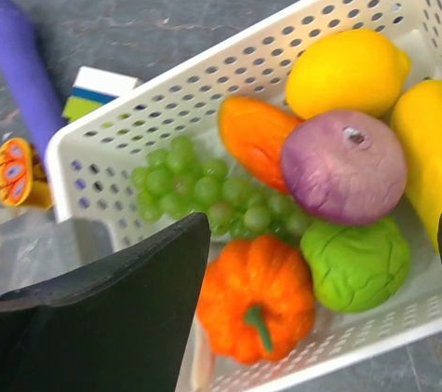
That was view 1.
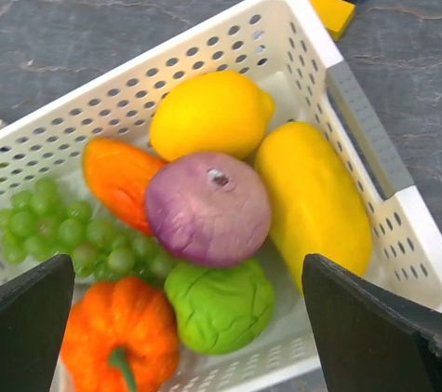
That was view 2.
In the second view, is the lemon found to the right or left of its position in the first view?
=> Left.
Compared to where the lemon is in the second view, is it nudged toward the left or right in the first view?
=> Right.
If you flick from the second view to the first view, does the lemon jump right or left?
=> Right.
